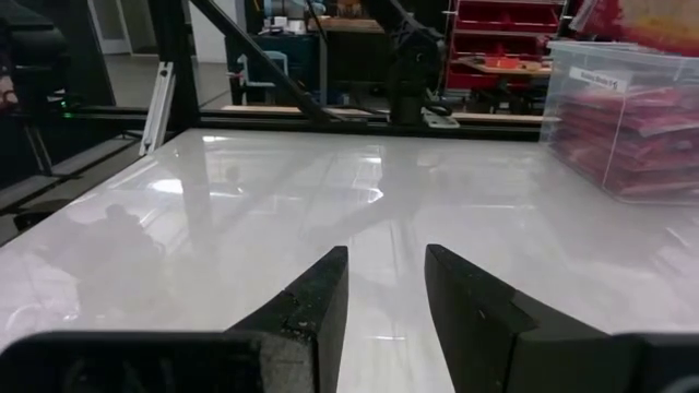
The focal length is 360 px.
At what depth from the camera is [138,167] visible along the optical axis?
0.421 m

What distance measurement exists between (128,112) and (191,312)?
495 mm

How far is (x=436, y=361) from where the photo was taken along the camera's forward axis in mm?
197

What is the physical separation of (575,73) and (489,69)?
254.4 cm

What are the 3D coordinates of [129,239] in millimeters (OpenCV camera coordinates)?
(-184, 35, 291)

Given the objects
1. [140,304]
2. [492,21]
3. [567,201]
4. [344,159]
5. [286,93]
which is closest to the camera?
[140,304]

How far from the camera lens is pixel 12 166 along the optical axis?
7.022ft

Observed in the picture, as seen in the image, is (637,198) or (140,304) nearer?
(140,304)

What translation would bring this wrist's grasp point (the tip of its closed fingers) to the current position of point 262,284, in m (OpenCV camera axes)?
(-0.073, 0.043, 0.139)

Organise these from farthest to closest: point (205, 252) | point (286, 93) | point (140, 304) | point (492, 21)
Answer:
point (492, 21) → point (286, 93) → point (205, 252) → point (140, 304)

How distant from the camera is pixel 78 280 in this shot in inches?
9.64

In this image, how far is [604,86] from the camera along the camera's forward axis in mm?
387

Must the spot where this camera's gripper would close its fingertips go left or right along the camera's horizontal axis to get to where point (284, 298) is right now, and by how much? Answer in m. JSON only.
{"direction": "left", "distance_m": 0.024}

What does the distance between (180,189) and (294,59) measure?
2.239 meters

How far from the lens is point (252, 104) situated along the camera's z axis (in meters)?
2.581

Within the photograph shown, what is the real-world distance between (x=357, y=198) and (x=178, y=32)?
37.4 cm

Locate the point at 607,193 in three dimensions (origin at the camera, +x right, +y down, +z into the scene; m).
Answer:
(0.291, -0.005, 0.395)

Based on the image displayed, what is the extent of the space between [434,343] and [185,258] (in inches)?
7.59

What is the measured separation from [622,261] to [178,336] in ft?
1.137

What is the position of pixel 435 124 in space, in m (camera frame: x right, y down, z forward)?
(0.133, -0.115, 0.556)

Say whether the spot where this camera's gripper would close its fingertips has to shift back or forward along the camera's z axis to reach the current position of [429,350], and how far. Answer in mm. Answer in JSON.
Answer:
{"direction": "forward", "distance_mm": 94}

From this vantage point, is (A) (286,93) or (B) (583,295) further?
(A) (286,93)

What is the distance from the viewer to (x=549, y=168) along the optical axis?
0.459 metres

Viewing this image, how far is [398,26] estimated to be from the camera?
0.520 m

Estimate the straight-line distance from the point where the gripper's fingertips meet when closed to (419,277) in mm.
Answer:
163

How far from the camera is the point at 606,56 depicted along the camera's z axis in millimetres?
375

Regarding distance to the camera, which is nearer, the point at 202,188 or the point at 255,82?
the point at 202,188
